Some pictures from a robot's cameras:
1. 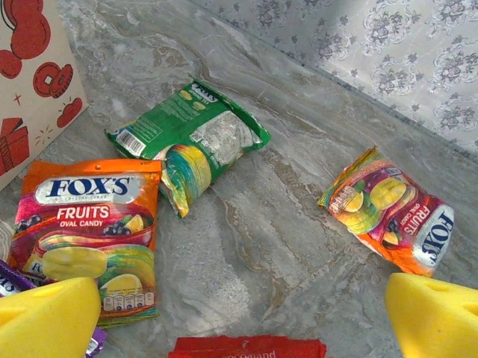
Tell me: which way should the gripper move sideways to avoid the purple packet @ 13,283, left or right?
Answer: right
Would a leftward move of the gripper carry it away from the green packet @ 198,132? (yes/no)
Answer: No.
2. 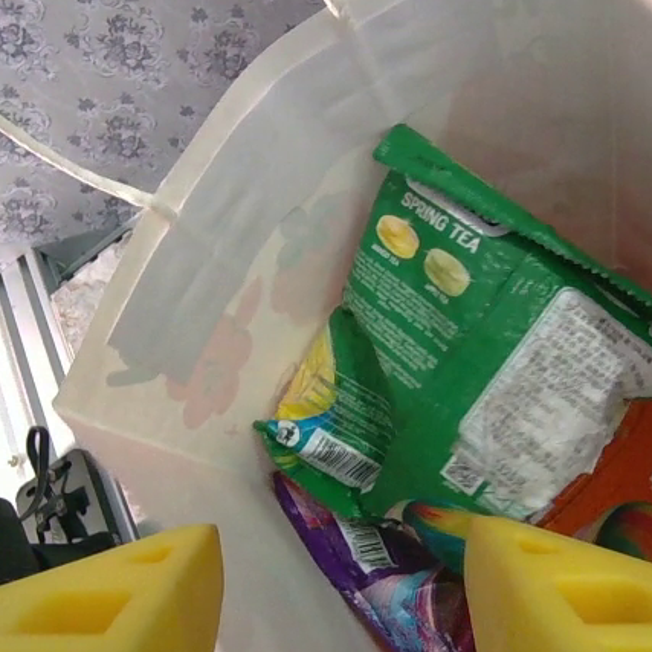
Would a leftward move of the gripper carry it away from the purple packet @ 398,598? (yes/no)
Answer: Yes.
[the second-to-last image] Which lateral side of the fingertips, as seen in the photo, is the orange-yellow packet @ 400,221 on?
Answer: right
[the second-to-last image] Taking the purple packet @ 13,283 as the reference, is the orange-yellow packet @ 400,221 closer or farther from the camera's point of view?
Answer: farther
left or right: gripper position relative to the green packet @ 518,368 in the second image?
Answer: left
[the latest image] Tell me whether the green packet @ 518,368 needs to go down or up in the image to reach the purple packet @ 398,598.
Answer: down
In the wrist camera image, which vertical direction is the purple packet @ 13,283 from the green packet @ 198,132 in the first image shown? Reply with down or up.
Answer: down
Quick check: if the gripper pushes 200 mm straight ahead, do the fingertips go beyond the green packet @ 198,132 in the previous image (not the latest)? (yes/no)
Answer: No.
